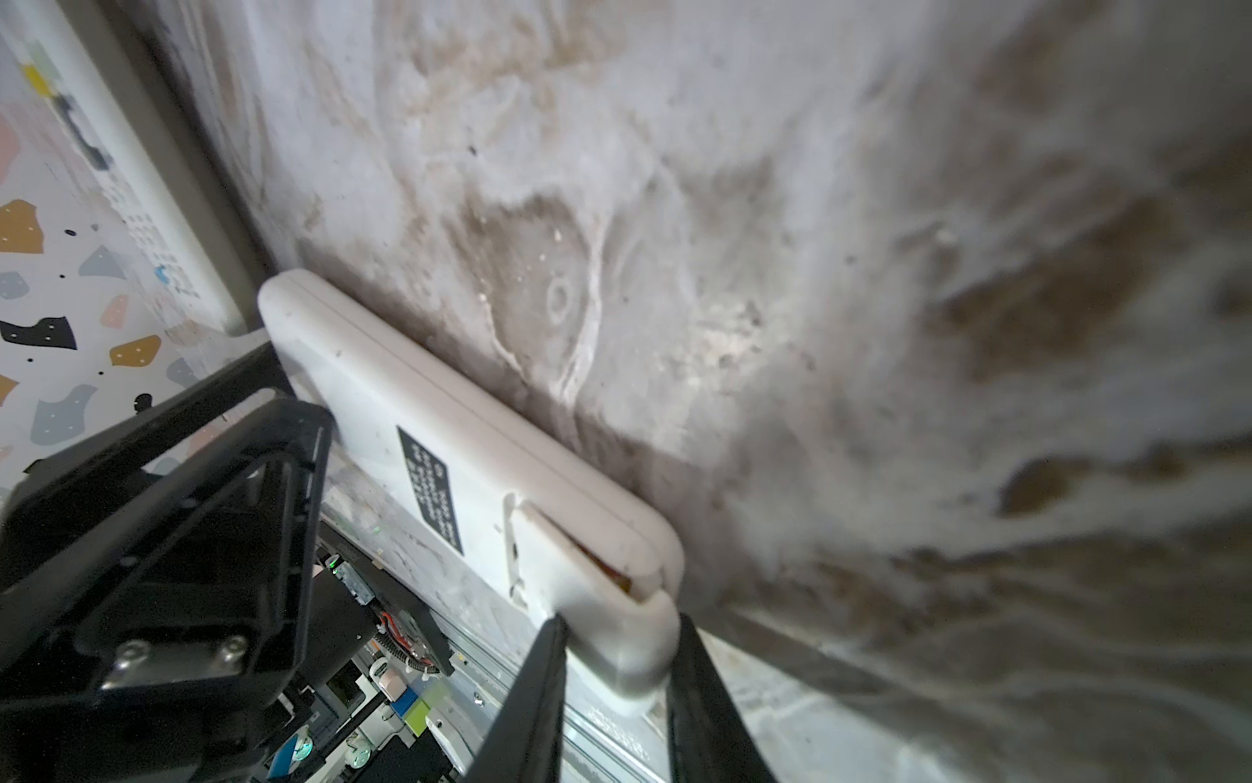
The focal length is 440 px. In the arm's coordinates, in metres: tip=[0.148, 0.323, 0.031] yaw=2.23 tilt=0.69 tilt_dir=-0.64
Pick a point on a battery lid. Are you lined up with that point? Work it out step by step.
Battery lid: at (555, 563)
Spot straight below the gripper: (610, 640)
Offset right in the image ~ -0.009 m
Offset up in the image ~ 0.025 m
Image right, in the arm's axes = (cos(yaw), sin(yaw)) = (cos(2.23), sin(2.23)) = (-0.612, 0.790)
Image up, in the arm's axes = (-sin(yaw), cos(yaw)) = (-0.790, -0.612)
Move = offset right * image right + offset up * image up = -0.009 * (-0.612, 0.790) + 0.025 * (-0.790, -0.612) = (-0.014, -0.022) m
Target = tip + move = (0.148, 0.323) + (-0.014, -0.022) = (0.134, 0.301) m
Length of the move = sqrt((-0.014)**2 + (-0.022)**2) = 0.026 m
Lined up (within 0.02 m)? 0.026 >= 0.02, so no
